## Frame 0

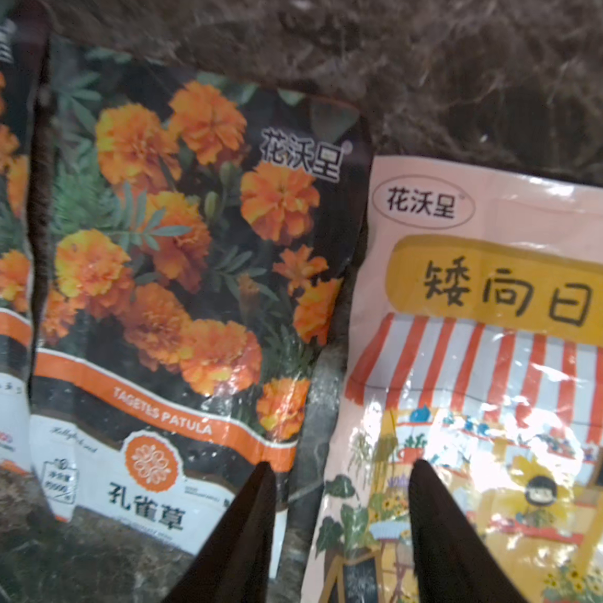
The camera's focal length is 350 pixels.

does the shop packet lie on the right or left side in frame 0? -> Right.
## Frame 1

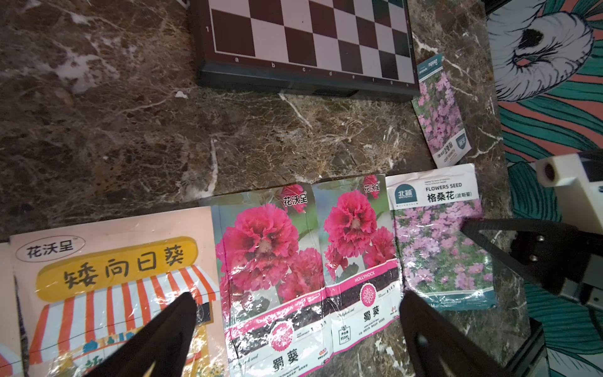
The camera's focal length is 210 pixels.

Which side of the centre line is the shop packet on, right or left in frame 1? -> Left.
